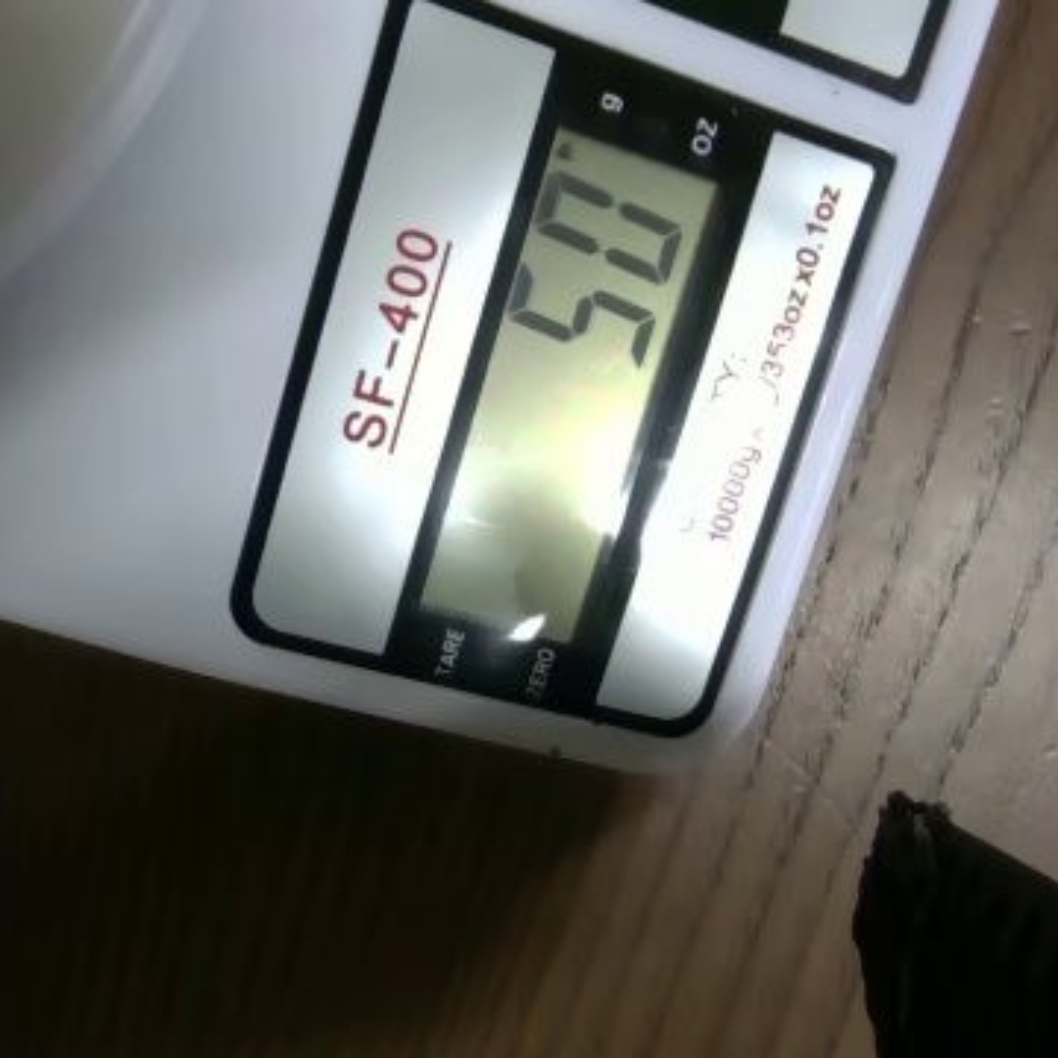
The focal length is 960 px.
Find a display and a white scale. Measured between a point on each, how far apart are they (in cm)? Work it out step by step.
Display: pixel (618, 218), depth: about 10.0 cm
White scale: pixel (377, 436), depth: about 9.9 cm
Difference in the image plane: about 3.4 cm
Depth difference = 10.0 - 9.9 = 0.1 cm
Distance = sqrt(difference in the image plane^2 + depth difference^2) = sqrt(3.4^2 + 0.1^2) = 3.4 cm
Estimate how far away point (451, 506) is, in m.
0.102
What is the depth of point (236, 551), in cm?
10.0
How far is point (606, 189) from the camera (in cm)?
9.9
